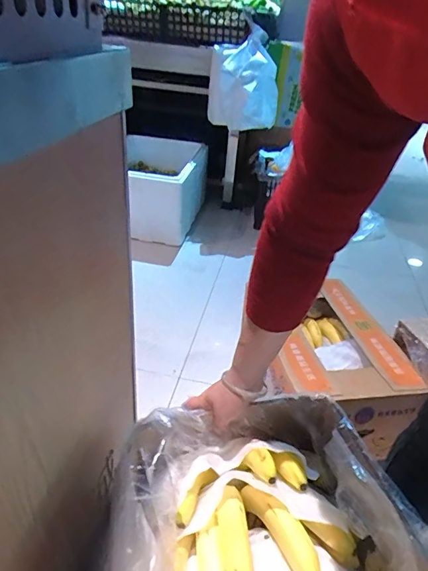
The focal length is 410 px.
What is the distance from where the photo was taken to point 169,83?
1702 mm

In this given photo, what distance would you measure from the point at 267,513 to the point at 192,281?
4.199ft

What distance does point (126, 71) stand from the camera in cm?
43.6

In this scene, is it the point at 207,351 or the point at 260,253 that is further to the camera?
the point at 207,351

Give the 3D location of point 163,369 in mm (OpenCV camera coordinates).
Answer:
(-151, 253, 1243)

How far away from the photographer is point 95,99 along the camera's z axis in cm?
38.6

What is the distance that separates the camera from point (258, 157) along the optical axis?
2098mm

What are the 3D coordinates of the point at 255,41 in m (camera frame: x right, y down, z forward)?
(0.165, -0.972, 1.638)

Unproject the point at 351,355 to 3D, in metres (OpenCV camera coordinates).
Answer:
(0.356, 0.181, 1.065)

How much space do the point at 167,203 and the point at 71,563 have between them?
1.736 m

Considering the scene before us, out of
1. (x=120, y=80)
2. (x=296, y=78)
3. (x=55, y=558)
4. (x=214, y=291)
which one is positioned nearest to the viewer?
(x=120, y=80)

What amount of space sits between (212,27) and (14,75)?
1.719 m

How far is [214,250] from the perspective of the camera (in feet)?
6.568

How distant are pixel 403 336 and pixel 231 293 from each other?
729 millimetres

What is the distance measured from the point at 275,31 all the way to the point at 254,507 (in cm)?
210.5

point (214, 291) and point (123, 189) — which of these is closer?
point (123, 189)

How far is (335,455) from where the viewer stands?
56.1 centimetres

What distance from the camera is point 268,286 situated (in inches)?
17.90

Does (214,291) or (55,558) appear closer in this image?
(55,558)

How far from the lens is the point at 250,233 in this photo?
6.933ft

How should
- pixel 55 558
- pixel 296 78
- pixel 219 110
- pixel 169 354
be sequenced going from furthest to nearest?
pixel 296 78 → pixel 219 110 → pixel 169 354 → pixel 55 558

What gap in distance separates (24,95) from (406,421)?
0.992 meters

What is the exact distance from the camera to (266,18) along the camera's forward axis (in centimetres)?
201.8
